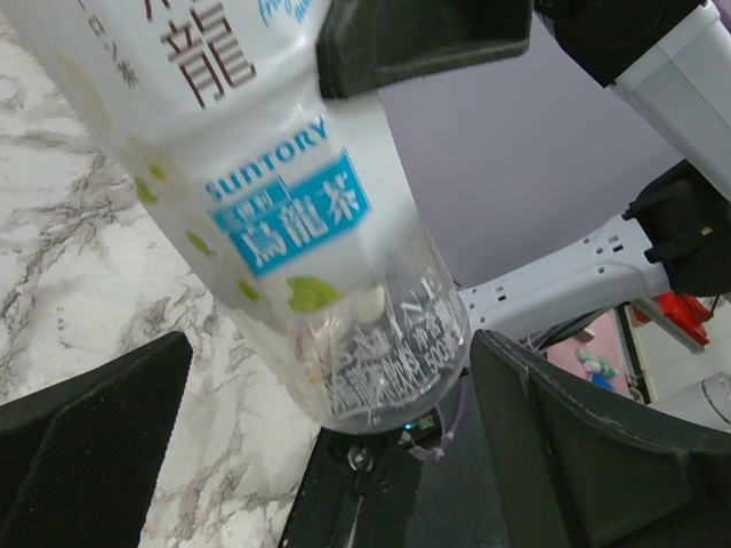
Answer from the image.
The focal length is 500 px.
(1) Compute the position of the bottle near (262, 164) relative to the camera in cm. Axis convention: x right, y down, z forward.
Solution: -1.8, -2.3, 9.8
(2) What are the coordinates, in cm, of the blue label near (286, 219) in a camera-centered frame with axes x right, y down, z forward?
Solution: -1.4, -1.3, 10.5
